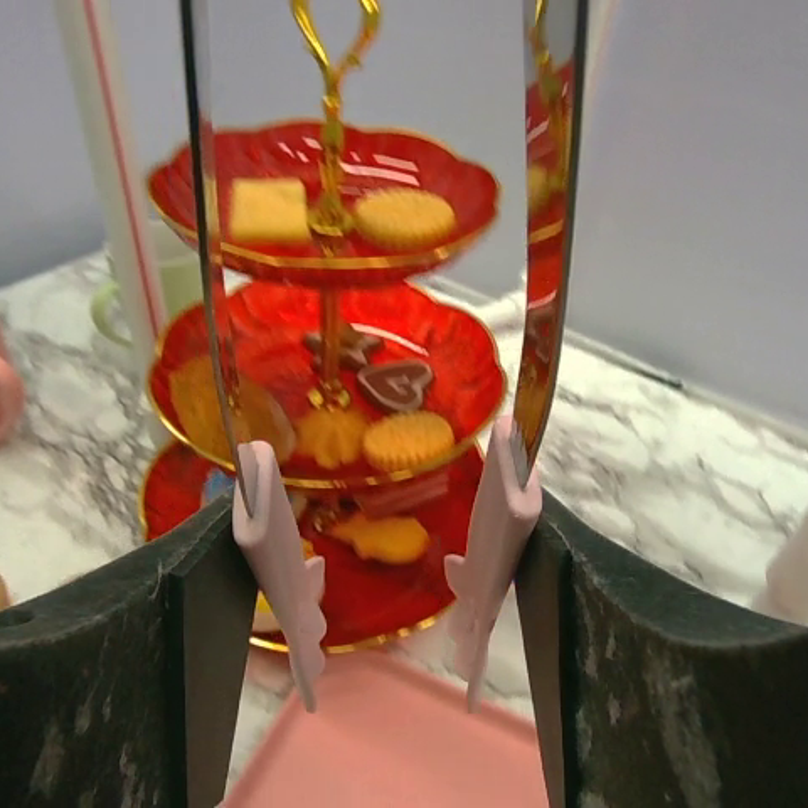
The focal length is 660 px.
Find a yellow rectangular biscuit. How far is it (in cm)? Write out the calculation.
Location: (270, 211)
Edges: (231, 211), (307, 211)
Span in pixels = 307 - 231 = 76 px
Real span ≈ 3.4 cm
Distance = focal length · real span / span in pixels = 660 · 3.4 / 76 = 29.5 cm
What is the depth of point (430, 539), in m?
0.451
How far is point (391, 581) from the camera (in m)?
0.424
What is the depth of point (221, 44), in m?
0.767
